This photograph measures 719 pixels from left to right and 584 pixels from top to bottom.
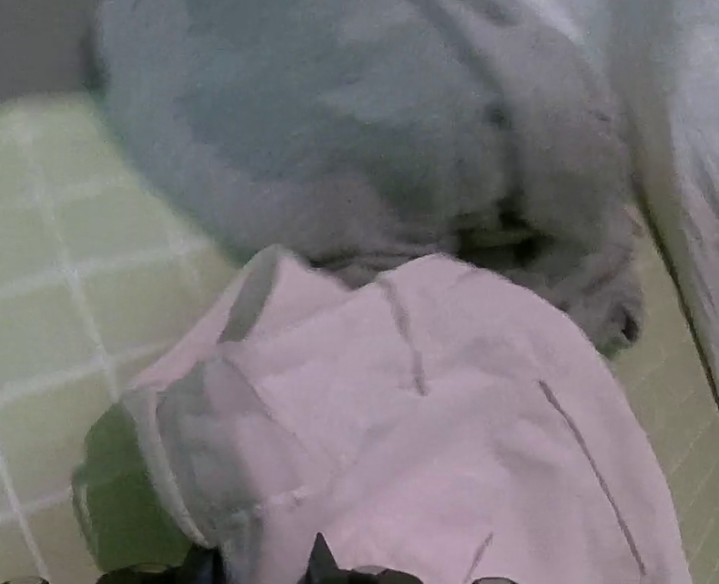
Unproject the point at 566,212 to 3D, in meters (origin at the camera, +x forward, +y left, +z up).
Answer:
(0.279, -0.105, 0.043)

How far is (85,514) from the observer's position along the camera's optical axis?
0.504 ft

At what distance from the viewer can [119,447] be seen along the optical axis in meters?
0.170

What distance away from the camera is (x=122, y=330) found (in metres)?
0.188

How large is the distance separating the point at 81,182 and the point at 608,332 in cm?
33.3

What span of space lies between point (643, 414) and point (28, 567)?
0.397m

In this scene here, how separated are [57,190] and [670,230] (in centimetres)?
52.8

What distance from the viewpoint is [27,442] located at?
15.3cm

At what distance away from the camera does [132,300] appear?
0.641 ft

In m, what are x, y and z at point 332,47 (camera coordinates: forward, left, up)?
(0.212, 0.007, 0.096)

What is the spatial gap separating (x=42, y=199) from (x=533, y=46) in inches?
8.97

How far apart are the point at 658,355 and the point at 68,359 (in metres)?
0.436

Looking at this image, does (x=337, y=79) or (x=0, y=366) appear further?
(x=337, y=79)

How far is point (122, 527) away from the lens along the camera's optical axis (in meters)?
0.159

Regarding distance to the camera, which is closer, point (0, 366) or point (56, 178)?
point (0, 366)

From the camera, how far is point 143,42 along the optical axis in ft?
0.721

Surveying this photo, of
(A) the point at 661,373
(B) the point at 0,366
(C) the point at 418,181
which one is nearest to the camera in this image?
(B) the point at 0,366

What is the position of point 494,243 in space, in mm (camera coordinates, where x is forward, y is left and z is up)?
(291, -70, 26)

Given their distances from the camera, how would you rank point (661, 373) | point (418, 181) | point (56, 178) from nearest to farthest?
point (56, 178)
point (418, 181)
point (661, 373)

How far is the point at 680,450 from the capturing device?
406mm

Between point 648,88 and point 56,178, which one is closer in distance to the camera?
point 56,178

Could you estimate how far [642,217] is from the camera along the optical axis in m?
0.533

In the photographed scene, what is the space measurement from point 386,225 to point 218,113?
8.4 centimetres
